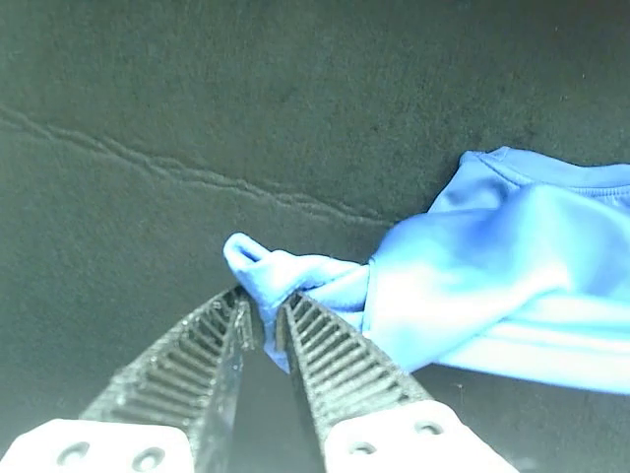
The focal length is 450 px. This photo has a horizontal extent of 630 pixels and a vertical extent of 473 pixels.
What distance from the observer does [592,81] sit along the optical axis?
11.75 inches

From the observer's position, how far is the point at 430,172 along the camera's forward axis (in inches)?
11.69

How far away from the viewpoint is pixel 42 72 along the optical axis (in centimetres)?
29.4

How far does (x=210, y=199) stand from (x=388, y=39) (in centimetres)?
16.1

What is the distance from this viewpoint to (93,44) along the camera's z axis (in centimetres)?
29.6

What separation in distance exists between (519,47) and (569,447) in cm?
26.8

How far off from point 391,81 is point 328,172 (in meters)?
0.075

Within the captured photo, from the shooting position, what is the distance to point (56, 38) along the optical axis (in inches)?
11.62

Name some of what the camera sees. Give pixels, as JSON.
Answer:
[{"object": "blue shirt", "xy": [492, 286]}]

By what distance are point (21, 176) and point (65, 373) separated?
13.4 centimetres

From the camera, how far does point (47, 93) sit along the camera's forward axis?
29.4cm

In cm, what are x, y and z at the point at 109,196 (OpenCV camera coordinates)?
(-13.0, -2.3, 30.0)

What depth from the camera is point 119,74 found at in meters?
0.296

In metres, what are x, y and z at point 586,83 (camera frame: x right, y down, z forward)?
(0.187, -0.098, 0.298)

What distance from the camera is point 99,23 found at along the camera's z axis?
0.972ft
